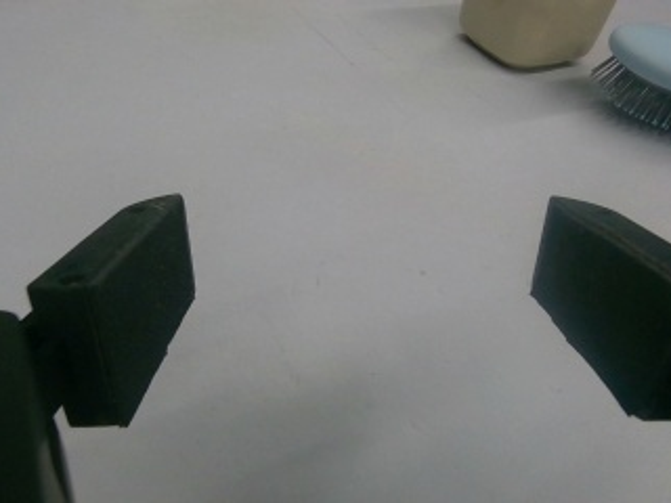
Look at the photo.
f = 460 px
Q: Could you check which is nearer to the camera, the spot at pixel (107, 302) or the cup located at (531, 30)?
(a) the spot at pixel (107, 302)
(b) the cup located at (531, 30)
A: a
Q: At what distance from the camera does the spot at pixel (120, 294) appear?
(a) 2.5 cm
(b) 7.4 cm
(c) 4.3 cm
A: b
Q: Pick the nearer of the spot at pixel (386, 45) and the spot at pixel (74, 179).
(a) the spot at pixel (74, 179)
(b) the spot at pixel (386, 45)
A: a
